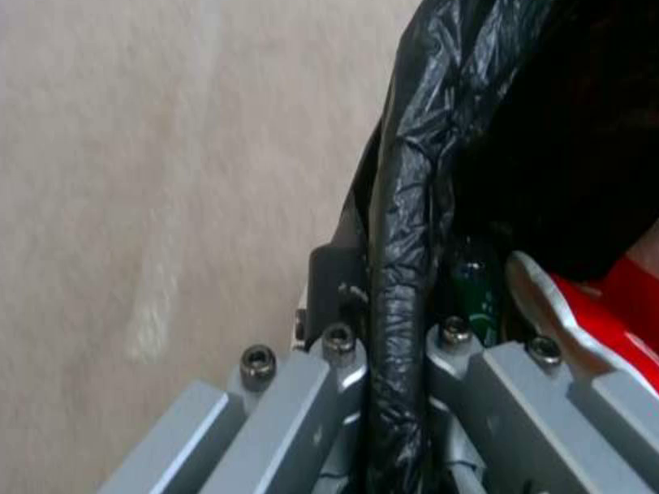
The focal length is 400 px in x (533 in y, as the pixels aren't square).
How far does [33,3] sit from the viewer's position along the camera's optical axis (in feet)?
1.979

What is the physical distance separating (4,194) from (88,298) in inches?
6.94

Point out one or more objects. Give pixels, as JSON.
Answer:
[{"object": "green-labelled bottle", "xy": [473, 294]}]

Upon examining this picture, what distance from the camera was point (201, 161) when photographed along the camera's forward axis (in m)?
0.485

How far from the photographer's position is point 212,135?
1.634ft

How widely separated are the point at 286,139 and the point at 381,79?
14.2 cm

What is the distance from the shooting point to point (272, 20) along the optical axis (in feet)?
1.869

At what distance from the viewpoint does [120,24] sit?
0.578m

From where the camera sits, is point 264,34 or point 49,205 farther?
point 264,34

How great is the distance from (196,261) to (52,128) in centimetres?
26.6

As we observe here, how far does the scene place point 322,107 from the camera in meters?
0.510

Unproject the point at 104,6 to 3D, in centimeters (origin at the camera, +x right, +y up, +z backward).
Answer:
(-34.7, 27.8, -59.4)

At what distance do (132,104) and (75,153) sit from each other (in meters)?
0.086

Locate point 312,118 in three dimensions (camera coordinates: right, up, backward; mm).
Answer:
(-23, 123, -505)

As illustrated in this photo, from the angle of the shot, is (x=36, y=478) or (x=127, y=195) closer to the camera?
(x=36, y=478)

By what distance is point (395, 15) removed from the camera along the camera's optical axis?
1.866 feet

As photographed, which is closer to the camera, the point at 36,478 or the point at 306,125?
the point at 36,478

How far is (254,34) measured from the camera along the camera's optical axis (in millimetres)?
561
